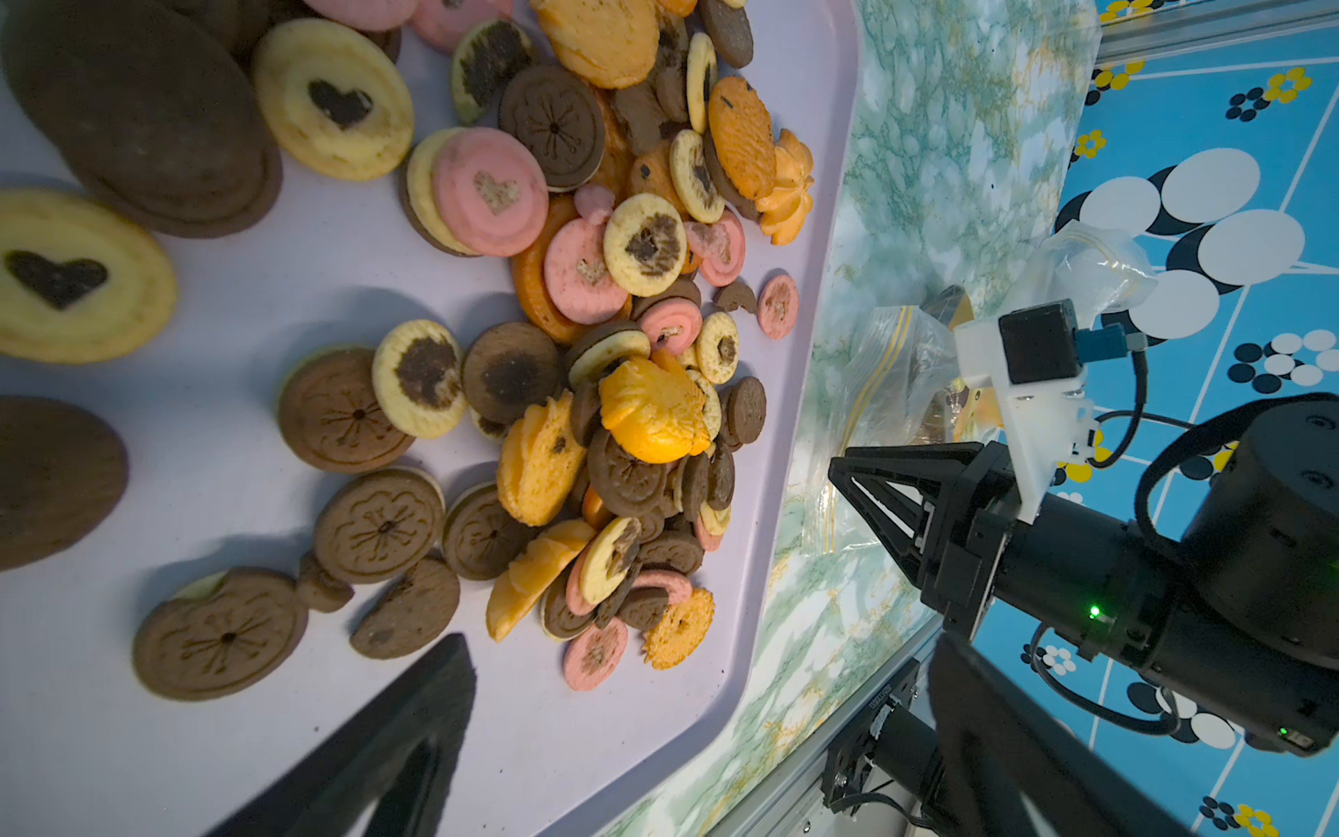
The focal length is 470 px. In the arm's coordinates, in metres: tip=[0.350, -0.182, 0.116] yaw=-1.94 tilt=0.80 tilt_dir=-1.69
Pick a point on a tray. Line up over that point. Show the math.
Tray: pixel (323, 257)
Going straight down, the gripper lands at: (524, 517)
Gap right in the picture: about -0.034 m
Gap up in the picture: about 0.073 m
Picture right, in the arm's axes = (cos(yaw), sin(yaw)) = (cos(-1.94), sin(-1.94)) = (-0.361, -0.933)
Picture up, in the arm's axes = (-sin(yaw), cos(yaw)) = (0.933, -0.361)
Move = gap right * picture right + gap up * picture up = -0.034 * (-0.361, -0.933) + 0.073 * (0.933, -0.361) = (0.080, 0.005) m
New position = tip + move = (0.350, -0.182) + (0.080, 0.005) = (0.430, -0.177) m
Length of the move = sqrt(0.080^2 + 0.005^2) = 0.080 m
Lined up to begin with (within 0.02 m)? 0.080 >= 0.02, so no
